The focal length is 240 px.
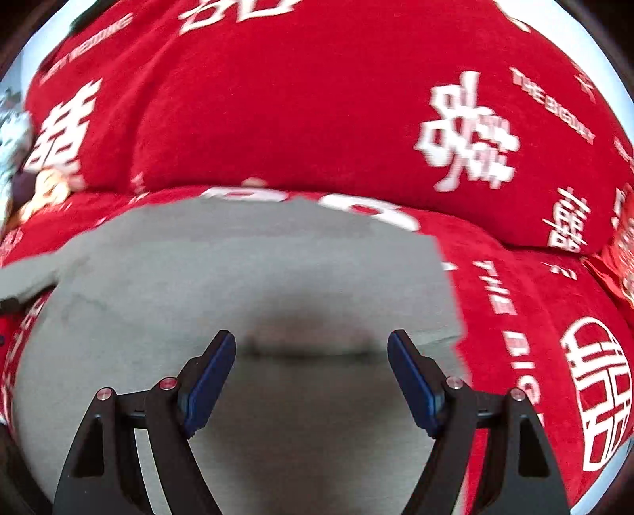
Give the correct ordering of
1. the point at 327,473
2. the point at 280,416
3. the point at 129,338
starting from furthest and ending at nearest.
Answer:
the point at 129,338, the point at 280,416, the point at 327,473

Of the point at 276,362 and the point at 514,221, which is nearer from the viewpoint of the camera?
the point at 276,362

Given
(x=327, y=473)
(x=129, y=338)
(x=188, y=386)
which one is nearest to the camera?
(x=188, y=386)

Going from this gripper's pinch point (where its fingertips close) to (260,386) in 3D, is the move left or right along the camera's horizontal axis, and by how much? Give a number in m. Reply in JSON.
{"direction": "left", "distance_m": 0.033}

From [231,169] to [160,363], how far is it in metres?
0.311

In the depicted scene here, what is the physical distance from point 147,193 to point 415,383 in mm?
523

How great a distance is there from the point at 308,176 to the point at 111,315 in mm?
313

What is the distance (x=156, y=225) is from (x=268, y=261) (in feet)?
0.548

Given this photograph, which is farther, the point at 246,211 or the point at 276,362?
the point at 246,211

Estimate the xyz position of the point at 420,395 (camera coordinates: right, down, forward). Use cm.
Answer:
(3.9, 4.5, 7.3)

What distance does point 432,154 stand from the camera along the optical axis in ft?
0.955

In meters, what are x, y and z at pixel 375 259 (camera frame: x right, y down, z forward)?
(0.064, -0.011, 0.236)

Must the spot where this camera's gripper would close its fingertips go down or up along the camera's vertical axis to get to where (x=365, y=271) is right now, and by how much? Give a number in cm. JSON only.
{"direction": "up", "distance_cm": 3.5}

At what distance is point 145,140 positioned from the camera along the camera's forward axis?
314mm

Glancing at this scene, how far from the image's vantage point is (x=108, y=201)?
1.216 feet

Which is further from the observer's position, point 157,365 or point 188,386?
point 157,365

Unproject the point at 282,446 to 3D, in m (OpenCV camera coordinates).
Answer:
(-0.016, 0.100, 0.112)

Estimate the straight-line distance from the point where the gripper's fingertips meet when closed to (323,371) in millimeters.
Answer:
34

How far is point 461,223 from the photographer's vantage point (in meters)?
0.355

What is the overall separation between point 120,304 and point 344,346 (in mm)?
194

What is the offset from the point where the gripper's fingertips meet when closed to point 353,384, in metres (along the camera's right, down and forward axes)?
(0.026, 0.036, 0.012)

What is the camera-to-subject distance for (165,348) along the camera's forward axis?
0.147 metres

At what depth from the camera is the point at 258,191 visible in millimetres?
370

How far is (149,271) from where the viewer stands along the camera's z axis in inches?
7.92

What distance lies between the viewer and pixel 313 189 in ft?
1.209

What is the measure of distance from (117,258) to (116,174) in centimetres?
30.8

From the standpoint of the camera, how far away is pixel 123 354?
5.35 inches
